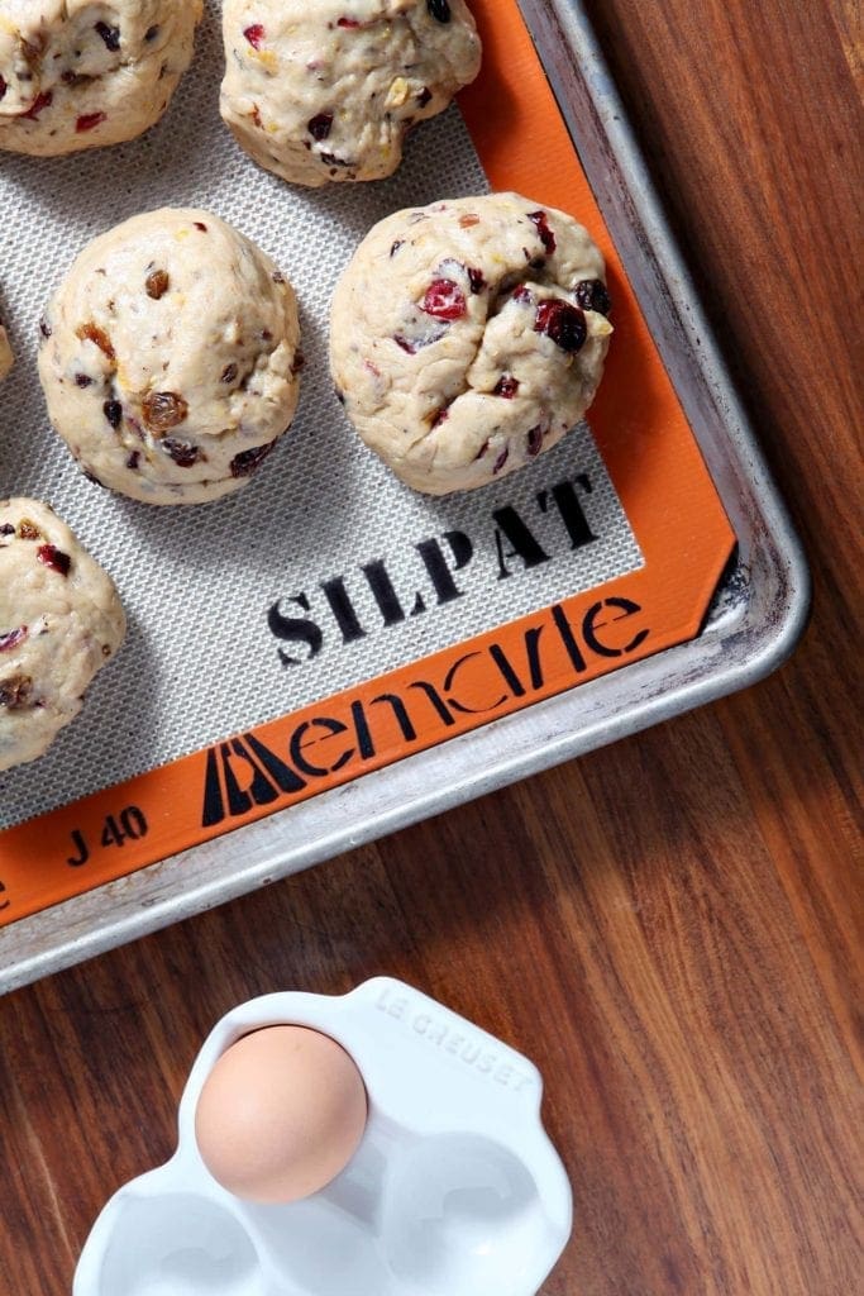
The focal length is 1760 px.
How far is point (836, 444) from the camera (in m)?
0.47
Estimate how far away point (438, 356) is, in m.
0.42
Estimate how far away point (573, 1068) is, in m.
0.48
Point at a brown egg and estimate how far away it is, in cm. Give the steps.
Pixel: (280, 1114)
Edge pixels: (228, 1190), (333, 1039)
Apparent size = √((333 - 228)² + (1190 - 1039)²) = 184 px
True size ≈ 4.6 cm
Distance = focal length · true size / apparent size = 1760 · 4.6 / 184 = 44.0 cm
